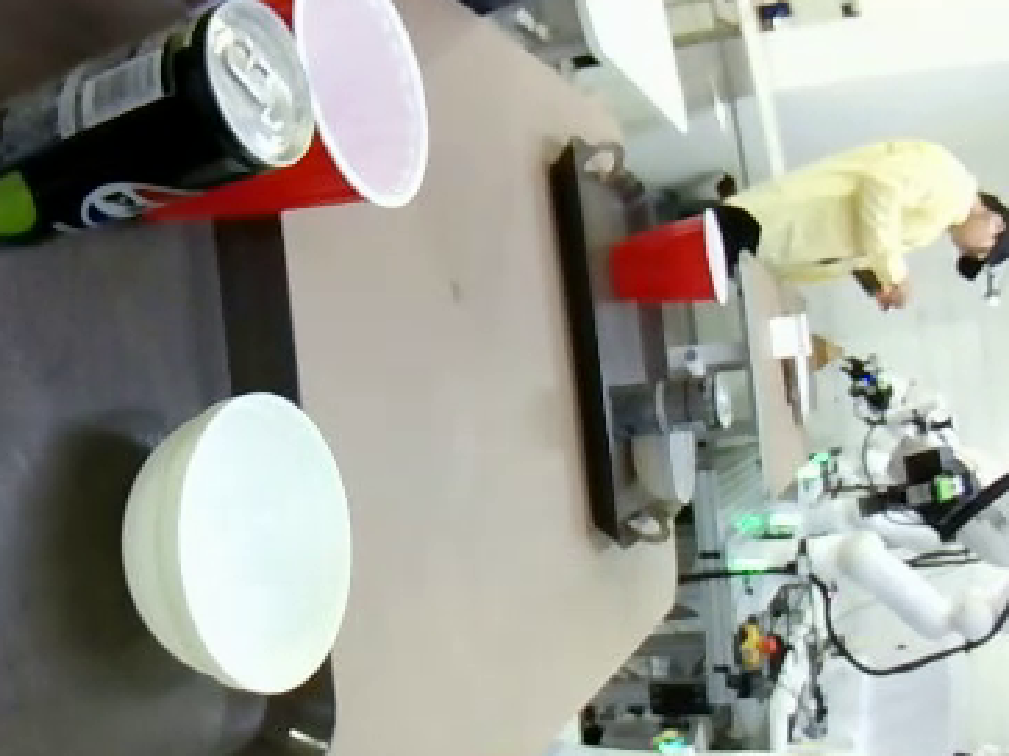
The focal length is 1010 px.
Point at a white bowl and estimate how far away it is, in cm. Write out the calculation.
Pixel: (234, 529)
Endpoints: (236, 398), (236, 687)
Size in the image = 687 - 398 = 289 px
Real size ≈ 10.5 cm
Depth = focal length * real size / size in the image = 1010 * 10.5 / 289 = 36.7 cm
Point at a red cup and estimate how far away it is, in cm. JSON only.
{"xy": [668, 265], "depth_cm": 91.4}
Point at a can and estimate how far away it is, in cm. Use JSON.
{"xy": [198, 107], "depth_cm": 26.7}
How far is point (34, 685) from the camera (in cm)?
35.0
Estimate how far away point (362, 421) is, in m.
0.556
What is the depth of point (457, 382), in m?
0.664
